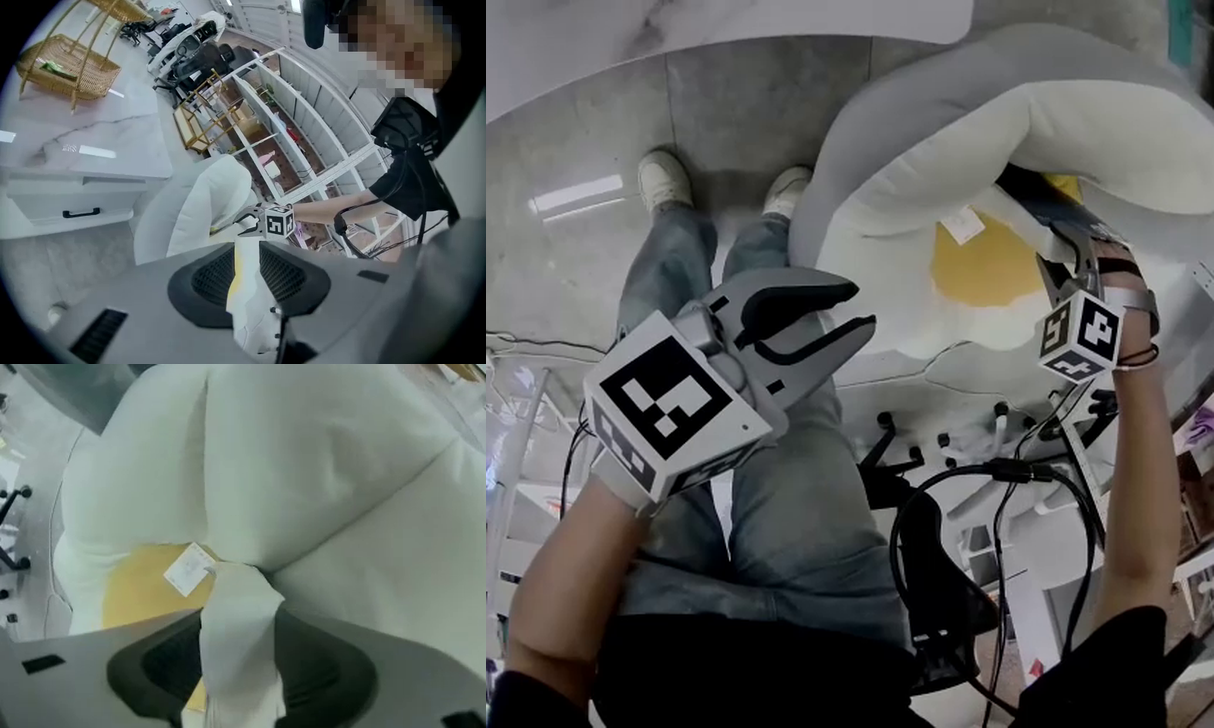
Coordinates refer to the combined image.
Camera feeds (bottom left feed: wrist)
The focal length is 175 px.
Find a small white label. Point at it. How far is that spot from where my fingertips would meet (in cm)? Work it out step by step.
Where the fingertips would meet: at (233, 606), depth: about 10.7 cm
Small white label: at (185, 571), depth: about 33.4 cm
Ahead = object depth - fingertip depth = 33.4 - 10.7 = 22.7 cm
Right of the fingertips: about -11.0 cm
Down from the fingertips: about 4.3 cm
Total distance = sqrt(ahead^2 + right^2 + down^2) = sqrt(22.7^2 + (-11.0)^2 + 4.3^2) = 25.6 cm
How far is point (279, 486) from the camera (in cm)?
17.0
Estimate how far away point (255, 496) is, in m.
0.191
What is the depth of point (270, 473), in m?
0.169
